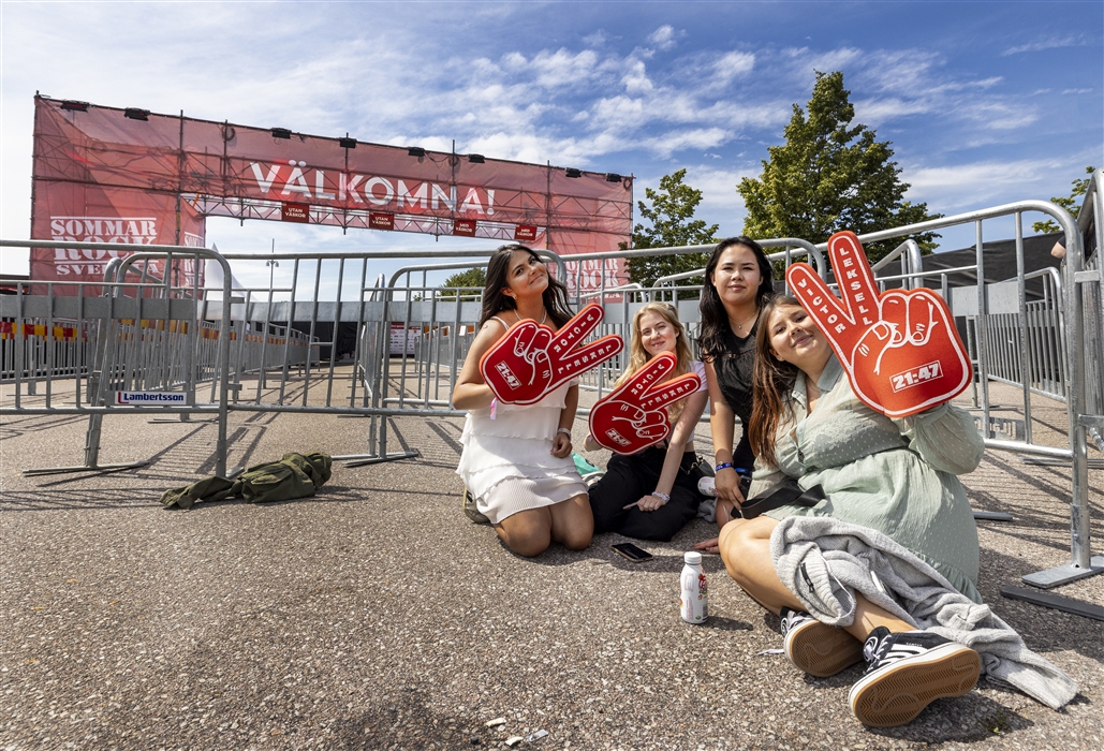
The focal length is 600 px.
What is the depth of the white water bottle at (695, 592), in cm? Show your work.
Edges: (693, 551), (693, 623)
True size ~ 25.6 cm
Apparent size = 623 - 551 = 72 px
Depth = focal length * true size / apparent size = 600 * 25.6 / 72 = 213.3 cm
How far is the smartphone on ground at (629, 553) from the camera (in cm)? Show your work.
Edges: (611, 546), (652, 558)
True size ~ 20.5 cm
Apparent size = sqrt((652 - 611)**2 + (558 - 546)**2) = 43 px
Depth = focal length * true size / apparent size = 600 * 20.5 / 43 = 286.0 cm
